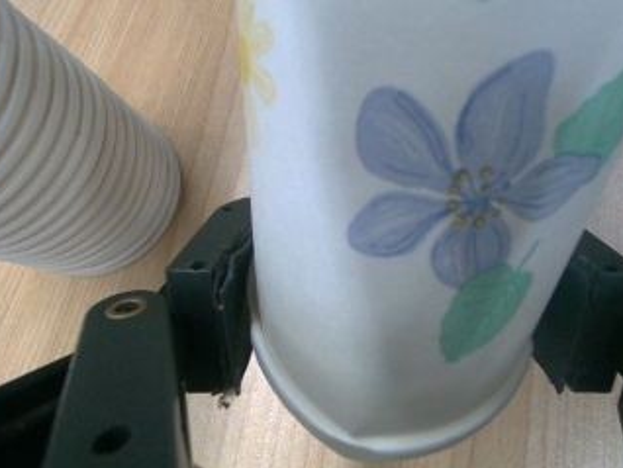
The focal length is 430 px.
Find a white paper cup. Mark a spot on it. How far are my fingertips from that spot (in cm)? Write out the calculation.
Where the fingertips would meet: at (377, 216), depth ≈ 10.8 cm
White paper cup: at (63, 169), depth ≈ 12.1 cm
Ahead = object depth - fingertip depth = 12.1 - 10.8 = 1.3 cm
Right of the fingertips ≈ -9.0 cm
Down from the fingertips ≈ -1.4 cm
Straight-line distance = sqrt(ahead^2 + right^2 + down^2) = sqrt(1.3^2 + (-9.0)^2 + (-1.4)^2) = 9.2 cm
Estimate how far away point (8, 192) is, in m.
0.11
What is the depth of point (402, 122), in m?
0.04
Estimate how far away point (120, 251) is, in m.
0.16
